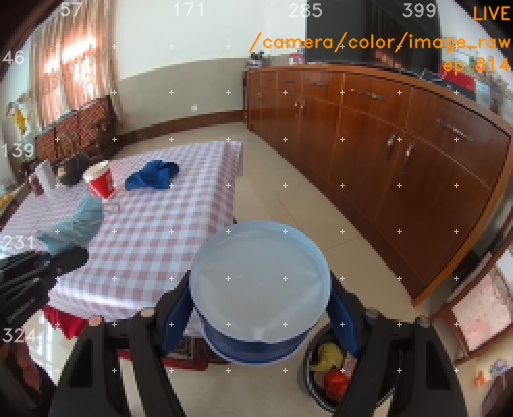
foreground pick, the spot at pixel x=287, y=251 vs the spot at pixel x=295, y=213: The spot at pixel x=287, y=251
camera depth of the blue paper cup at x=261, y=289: 8.5 cm
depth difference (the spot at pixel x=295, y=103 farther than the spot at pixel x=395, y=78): 71.0 cm
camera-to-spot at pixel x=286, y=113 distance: 129.6 cm
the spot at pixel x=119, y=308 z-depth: 19.0 cm
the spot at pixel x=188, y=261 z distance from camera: 23.6 cm
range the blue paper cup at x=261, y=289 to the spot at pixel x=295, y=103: 136.6 cm
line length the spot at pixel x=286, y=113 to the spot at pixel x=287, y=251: 146.1 cm
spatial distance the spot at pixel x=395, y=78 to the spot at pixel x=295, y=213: 82.3 cm
